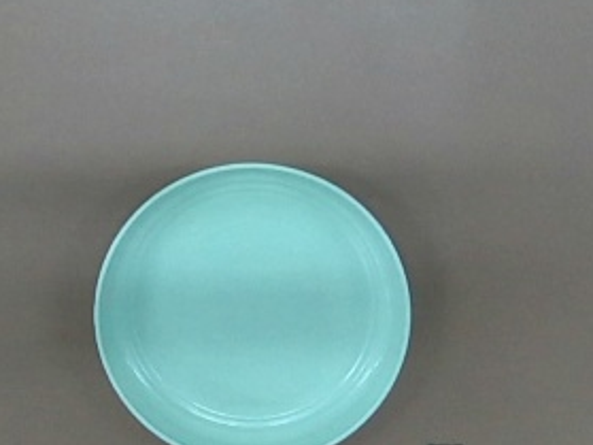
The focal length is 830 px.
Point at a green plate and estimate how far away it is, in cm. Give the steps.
Pixel: (251, 318)
Opposite edges: (96, 315), (409, 315)
Span in the image = 409 - 96 = 313 px
Real span ~ 19.6 cm
Distance = focal length * real span / span in the image = 830 * 19.6 / 313 = 52.0 cm
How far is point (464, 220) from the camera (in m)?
0.53
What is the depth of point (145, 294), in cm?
53.3
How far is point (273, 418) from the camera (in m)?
0.54
